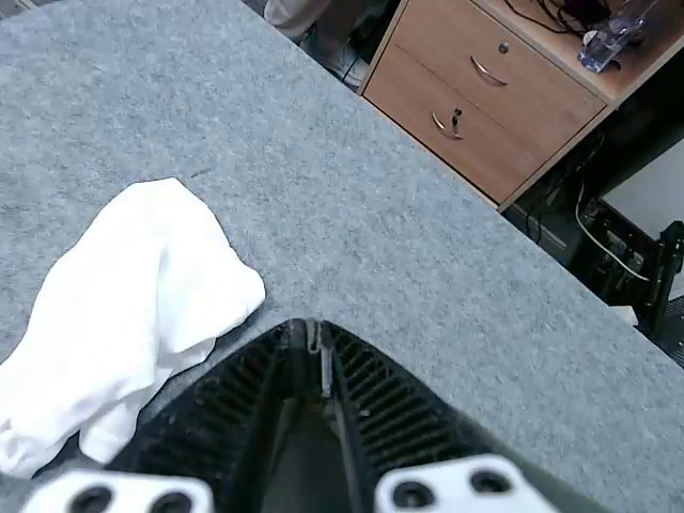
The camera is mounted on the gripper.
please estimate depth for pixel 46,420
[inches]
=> 11.4 in from the camera.
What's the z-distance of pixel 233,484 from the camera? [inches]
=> It's roughly 3.1 in from the lens.
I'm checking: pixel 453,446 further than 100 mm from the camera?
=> no
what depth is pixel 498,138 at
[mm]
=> It's about 1306 mm away.
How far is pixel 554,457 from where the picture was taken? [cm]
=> I'd say 39.9 cm.
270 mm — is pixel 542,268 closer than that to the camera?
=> no
